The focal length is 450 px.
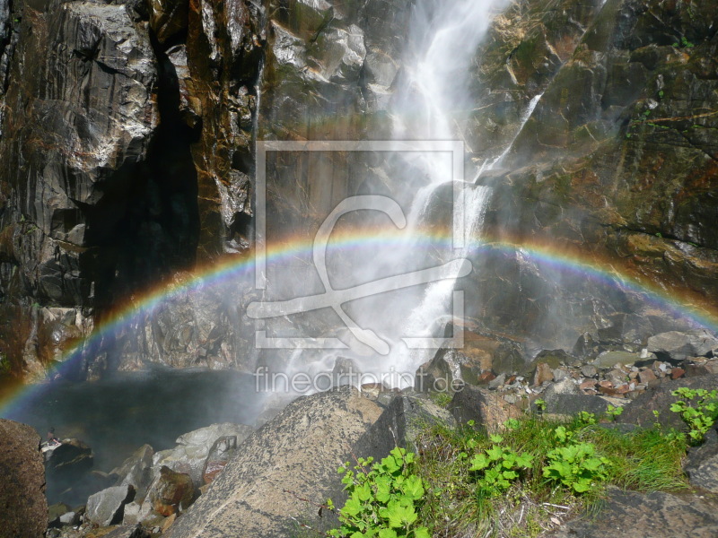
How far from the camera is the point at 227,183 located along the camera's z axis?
14.4 metres

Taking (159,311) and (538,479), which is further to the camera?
(159,311)

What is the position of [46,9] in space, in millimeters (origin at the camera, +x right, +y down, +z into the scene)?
(-9507, -7898, 13578)

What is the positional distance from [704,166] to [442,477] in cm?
886

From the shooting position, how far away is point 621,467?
226cm

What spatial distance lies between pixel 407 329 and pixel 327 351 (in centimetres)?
279

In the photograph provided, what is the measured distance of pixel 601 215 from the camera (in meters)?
9.76

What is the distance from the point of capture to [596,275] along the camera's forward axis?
32.3 feet

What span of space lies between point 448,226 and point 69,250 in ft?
37.4

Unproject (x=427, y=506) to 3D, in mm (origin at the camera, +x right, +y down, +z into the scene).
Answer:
(341, 1180, 2221)

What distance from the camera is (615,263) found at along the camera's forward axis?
9.51 m

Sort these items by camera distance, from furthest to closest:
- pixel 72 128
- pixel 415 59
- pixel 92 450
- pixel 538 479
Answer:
pixel 415 59 > pixel 72 128 > pixel 92 450 > pixel 538 479

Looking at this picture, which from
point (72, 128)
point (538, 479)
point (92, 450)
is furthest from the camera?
point (72, 128)

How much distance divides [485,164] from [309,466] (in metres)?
12.5

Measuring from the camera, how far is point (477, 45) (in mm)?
15016

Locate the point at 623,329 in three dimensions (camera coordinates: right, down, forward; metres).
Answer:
(5.50, 1.26, 9.30)

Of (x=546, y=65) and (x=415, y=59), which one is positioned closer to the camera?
(x=546, y=65)

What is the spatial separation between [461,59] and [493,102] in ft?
7.43

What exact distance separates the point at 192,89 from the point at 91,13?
10.3 feet

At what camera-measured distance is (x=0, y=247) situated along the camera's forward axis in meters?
14.4

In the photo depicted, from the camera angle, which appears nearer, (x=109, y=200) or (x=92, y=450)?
(x=92, y=450)

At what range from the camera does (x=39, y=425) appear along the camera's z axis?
11.1 m

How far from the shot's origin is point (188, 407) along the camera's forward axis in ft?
39.2
